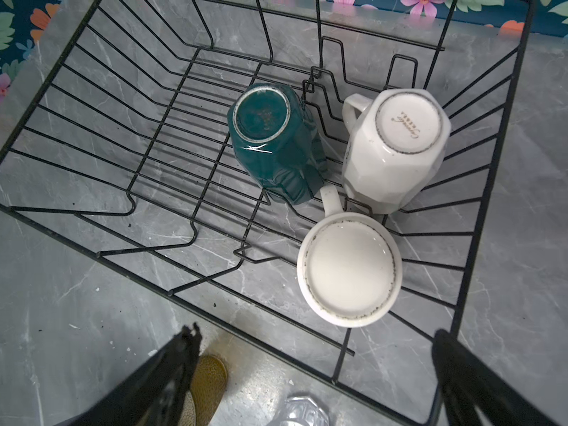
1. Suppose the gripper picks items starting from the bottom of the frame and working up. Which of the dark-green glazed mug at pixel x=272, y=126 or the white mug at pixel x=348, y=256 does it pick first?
the white mug
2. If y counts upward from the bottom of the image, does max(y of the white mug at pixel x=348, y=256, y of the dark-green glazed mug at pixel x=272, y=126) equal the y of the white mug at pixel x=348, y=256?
no
